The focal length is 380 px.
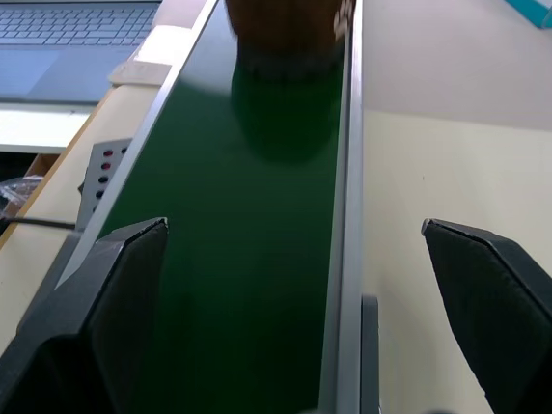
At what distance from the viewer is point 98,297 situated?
6.3 centimetres

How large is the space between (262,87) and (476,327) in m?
0.135

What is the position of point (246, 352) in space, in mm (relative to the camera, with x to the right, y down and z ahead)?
(-8, 40, 103)

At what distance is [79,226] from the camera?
16.9cm

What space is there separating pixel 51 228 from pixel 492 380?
206 mm

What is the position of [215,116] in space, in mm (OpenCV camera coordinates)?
(-26, -40, 167)

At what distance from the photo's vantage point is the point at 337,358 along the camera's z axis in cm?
10.2

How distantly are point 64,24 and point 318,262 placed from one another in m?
0.528

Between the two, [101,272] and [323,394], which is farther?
[323,394]

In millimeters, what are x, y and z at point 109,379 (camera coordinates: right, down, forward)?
(-28, 29, 62)

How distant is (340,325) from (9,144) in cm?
35.6

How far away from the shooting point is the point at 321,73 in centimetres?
17.8

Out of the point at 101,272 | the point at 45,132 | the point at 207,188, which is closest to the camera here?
the point at 101,272

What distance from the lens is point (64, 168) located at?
235mm

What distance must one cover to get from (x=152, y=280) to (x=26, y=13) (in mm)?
593

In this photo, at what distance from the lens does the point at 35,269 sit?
7.12 inches

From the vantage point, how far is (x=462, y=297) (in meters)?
0.086

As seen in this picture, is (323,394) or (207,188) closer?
(323,394)

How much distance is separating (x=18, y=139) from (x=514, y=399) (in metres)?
0.400

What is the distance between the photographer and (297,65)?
178mm

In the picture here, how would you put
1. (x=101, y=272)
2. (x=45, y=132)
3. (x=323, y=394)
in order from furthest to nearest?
(x=45, y=132), (x=323, y=394), (x=101, y=272)

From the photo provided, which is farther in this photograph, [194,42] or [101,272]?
[194,42]

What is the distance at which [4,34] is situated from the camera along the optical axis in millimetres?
472
